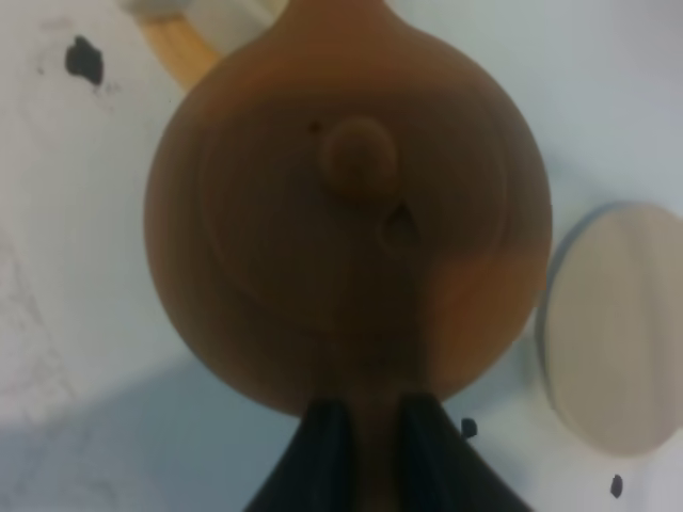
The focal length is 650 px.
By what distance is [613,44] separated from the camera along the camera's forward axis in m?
0.255

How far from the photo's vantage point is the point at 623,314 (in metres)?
0.243

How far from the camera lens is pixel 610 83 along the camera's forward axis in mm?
258

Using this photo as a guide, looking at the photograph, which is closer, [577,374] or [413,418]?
[413,418]

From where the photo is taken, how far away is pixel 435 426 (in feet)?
0.329

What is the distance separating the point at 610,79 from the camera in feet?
0.846

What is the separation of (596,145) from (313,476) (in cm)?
20.9

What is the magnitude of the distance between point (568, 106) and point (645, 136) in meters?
0.043

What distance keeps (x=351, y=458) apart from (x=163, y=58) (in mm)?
110

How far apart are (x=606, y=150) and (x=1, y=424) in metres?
0.226

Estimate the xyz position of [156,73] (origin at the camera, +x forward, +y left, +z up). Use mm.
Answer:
(164, 47, 47)

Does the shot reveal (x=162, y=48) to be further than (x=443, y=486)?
Yes

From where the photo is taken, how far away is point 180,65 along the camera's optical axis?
16.4 cm

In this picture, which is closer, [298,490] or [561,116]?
[298,490]

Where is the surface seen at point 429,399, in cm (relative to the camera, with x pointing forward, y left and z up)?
(11.2, -1.5, -2.4)

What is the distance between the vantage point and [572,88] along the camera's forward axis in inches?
9.80

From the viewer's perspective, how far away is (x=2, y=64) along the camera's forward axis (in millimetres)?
150
